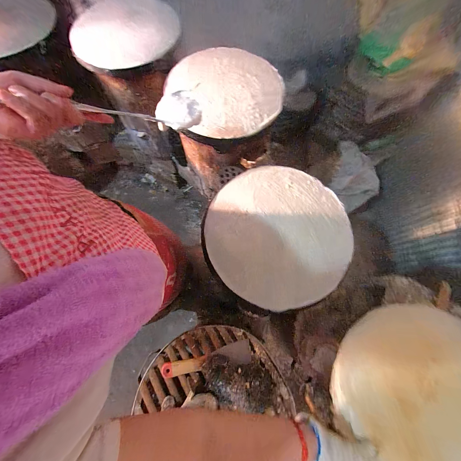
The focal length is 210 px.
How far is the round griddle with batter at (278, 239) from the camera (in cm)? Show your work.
Opposite edges: (202, 240), (354, 240)
Physical span ≈ 38.8 cm
Apparent span = 354 - 202 = 152 px
Distance = focal length × physical span / apparent span = 210 × 38.8 / 152 = 53.6 cm
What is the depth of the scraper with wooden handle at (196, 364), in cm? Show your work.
Opposite edges: (160, 367), (251, 350)
Physical span ≈ 23.2 cm
Apparent span = √((251 - 160)² + (367 - 350)²) = 93 px
Distance = focal length × physical span / apparent span = 210 × 23.2 / 93 = 52.4 cm
